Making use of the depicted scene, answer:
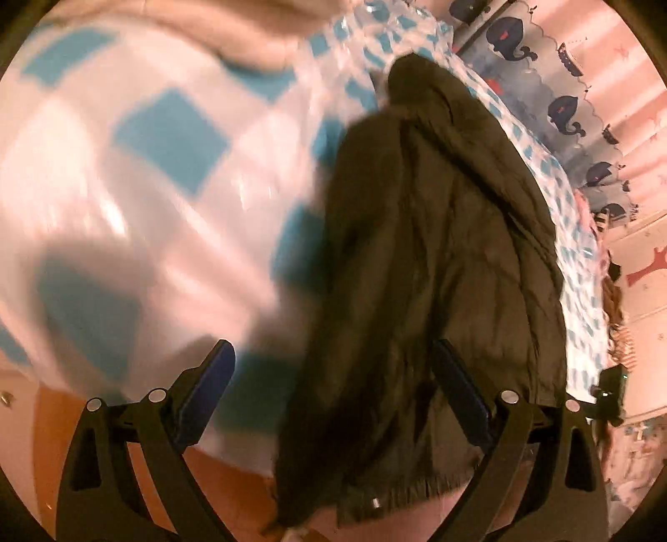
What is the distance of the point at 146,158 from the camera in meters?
0.106

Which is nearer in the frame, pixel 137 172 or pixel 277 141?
pixel 137 172

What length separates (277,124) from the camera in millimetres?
175

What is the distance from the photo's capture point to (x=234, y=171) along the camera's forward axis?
0.146 meters

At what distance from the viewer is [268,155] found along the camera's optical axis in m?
0.166

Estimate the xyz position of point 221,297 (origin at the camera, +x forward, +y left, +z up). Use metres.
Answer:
(0.134, 0.062, -0.014)

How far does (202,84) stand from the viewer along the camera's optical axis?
12.8 cm

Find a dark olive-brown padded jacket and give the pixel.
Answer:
(438, 250)

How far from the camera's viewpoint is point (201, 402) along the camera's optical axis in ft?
0.236

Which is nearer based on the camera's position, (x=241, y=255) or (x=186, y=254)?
(x=186, y=254)

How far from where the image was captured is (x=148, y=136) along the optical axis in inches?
4.19

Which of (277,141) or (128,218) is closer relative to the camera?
(128,218)

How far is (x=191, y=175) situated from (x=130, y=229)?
0.159 ft

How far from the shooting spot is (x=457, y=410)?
0.259ft

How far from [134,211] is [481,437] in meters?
0.178

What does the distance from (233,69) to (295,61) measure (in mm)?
85

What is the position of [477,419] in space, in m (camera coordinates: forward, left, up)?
(0.064, -0.048, -0.049)

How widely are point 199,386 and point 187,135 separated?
14.2 centimetres
